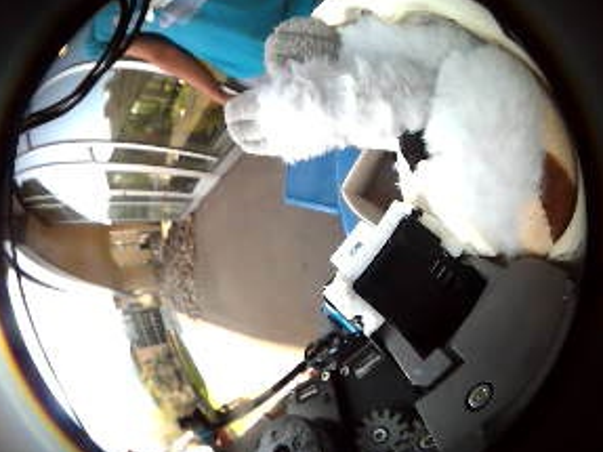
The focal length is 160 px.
* **the spot at x=240, y=331 compared to the spot at x=185, y=240, nearer:** spot at x=240, y=331
* **lens-to-spot at x=221, y=316 distance (metres):** 2.82
* **3D distance between the spot at x=246, y=230 and the spot at x=185, y=240 (metres):** 3.13
* **the spot at x=246, y=230 distance from viewpoint (metres):** 2.06
* **more remote of the spot at x=316, y=204 and the spot at x=267, y=215:** spot at x=267, y=215
* **the spot at x=248, y=190 range from camera (metres):** 2.00
* **distance the spot at x=240, y=331 to the spot at x=316, y=204 (metres):** 2.71
* **d(the spot at x=221, y=316, the spot at x=267, y=215) (metres):** 2.60
